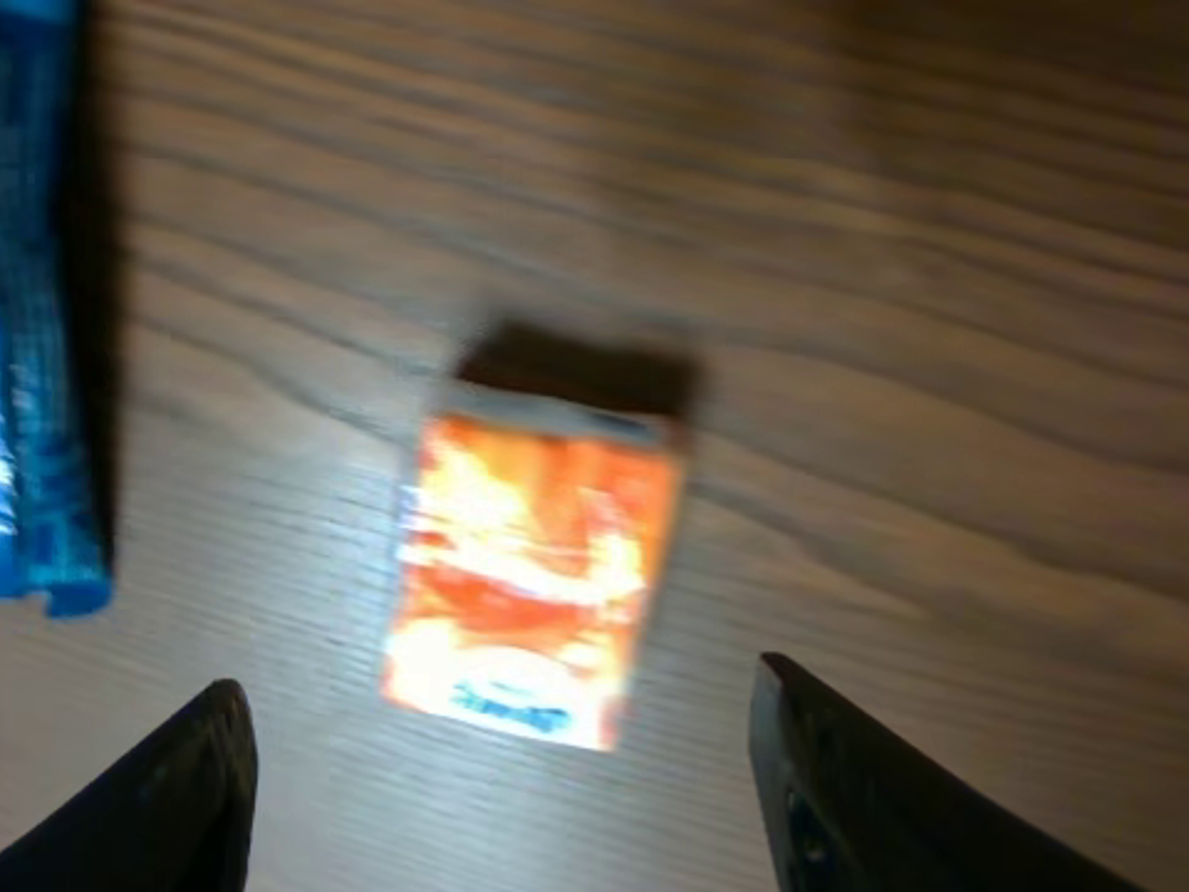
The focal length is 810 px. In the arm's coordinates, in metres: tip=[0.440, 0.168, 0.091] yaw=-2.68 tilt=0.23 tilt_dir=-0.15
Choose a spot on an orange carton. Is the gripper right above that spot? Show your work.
Orange carton: pixel (541, 509)
Spot straight below the gripper: (547, 519)
Offset right in the image ≈ -0.001 m
Offset up in the image ≈ 0.002 m
Image right, in the arm's axes = (cos(yaw), sin(yaw)) = (cos(-2.68), sin(-2.68)) = (-0.895, -0.445)
Image up, in the arm's axes = (-sin(yaw), cos(yaw)) = (0.445, -0.895)
Move = offset right * image right + offset up * image up = -0.001 * (-0.895, -0.445) + 0.002 * (0.445, -0.895) = (0.002, -0.001) m
Goal = tip + move = (0.440, 0.168) + (0.002, -0.001) = (0.442, 0.167) m
Length of the move = sqrt(0.002^2 + (-0.001)^2) = 0.002 m
Lined up (within 0.02 m)? 0.002 < 0.02, so yes
